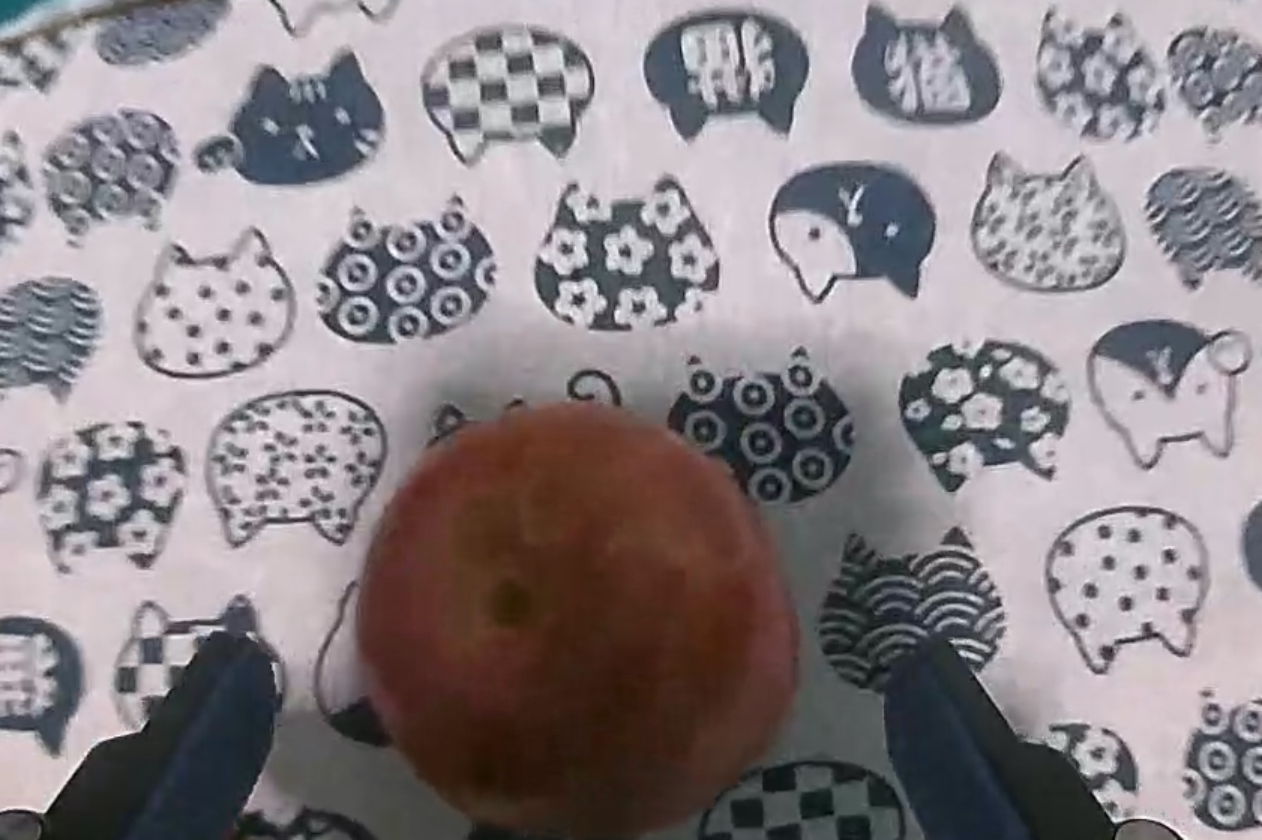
The large red apple at 581,642 is approximately 7 centimeters in width.
From the lens, the large red apple at 581,642 is about 13 centimeters away.
